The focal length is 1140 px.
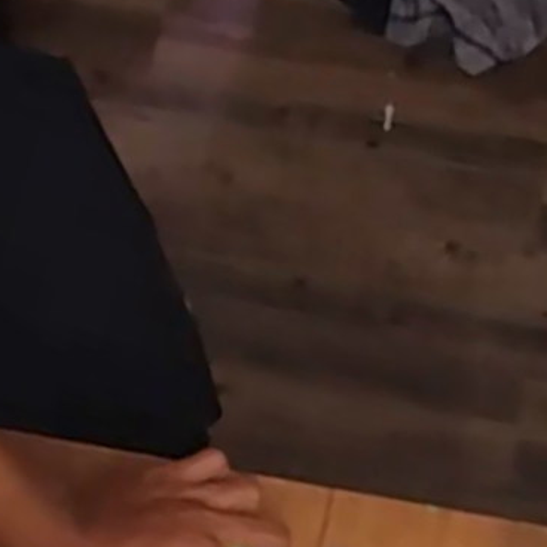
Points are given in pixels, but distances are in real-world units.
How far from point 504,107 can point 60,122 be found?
3.105 feet

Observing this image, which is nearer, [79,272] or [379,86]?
[79,272]

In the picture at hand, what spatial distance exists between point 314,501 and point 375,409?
0.907m

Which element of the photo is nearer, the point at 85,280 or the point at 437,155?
the point at 85,280

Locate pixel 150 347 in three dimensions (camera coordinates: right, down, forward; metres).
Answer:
(-0.109, 0.066, 1.013)

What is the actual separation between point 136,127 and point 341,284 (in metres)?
0.403

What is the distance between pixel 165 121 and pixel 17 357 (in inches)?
32.15

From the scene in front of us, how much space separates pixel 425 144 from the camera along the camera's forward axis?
5.892ft

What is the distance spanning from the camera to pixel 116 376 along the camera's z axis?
1.015m

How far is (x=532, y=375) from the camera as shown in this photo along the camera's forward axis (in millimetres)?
1662

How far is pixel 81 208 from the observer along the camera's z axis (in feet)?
3.444

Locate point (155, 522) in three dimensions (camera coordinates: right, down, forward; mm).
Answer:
(-65, 137, 624)

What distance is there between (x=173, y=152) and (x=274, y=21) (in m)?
0.296

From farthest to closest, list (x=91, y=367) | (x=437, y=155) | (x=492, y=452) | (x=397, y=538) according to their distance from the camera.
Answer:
(x=437, y=155), (x=492, y=452), (x=91, y=367), (x=397, y=538)

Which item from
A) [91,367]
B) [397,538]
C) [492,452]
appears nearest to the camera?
[397,538]

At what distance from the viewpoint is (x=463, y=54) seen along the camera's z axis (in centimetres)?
186.7

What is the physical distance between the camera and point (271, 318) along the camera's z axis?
1660mm

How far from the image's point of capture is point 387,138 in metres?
1.791

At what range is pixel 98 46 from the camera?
1.824 meters

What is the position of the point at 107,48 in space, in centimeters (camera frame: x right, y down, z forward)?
(-26.5, -36.0, 182.2)

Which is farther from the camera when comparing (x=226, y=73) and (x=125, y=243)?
(x=226, y=73)

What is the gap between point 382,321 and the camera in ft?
5.482

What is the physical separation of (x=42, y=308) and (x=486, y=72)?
1.057m
